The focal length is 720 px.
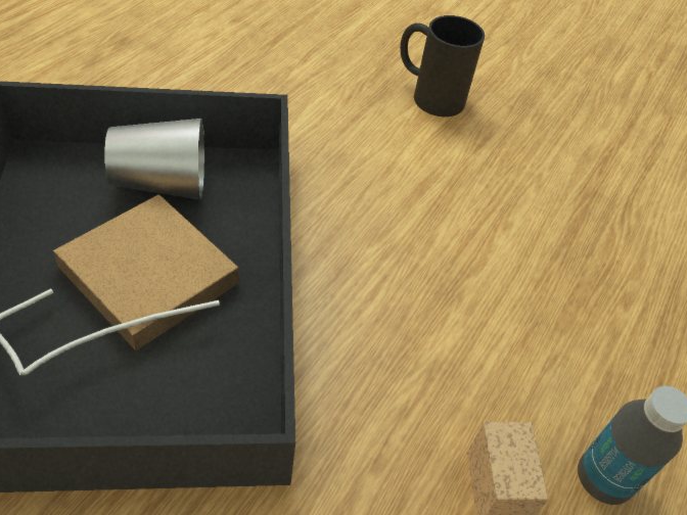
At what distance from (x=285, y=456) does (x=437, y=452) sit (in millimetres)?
142

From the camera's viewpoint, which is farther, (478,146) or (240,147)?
(478,146)

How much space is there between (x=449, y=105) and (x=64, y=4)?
0.531 metres

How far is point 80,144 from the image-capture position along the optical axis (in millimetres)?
788

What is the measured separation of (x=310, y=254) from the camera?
723 mm

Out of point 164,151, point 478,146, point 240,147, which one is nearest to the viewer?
point 164,151

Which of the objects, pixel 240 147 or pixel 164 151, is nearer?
pixel 164 151

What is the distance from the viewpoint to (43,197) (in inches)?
28.83

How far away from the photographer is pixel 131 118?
2.521 feet

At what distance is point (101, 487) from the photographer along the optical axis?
0.547m

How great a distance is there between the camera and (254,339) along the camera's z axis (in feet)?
2.126

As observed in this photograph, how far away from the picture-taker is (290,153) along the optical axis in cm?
81.8

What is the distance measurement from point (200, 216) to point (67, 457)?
30.1 centimetres

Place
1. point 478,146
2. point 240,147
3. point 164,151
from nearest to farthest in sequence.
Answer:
point 164,151
point 240,147
point 478,146

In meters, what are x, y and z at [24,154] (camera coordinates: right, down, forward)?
(-0.341, -0.110, 0.769)

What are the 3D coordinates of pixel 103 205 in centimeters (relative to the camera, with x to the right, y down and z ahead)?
(-24.4, -5.3, 73.3)

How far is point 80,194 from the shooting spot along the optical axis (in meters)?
0.740

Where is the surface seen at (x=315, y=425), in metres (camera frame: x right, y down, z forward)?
(-0.024, 0.142, 0.603)

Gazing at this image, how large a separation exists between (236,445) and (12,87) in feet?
1.504

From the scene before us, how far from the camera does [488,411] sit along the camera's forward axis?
24.74 inches

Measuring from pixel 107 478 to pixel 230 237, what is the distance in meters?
0.271

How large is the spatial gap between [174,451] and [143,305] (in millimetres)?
164
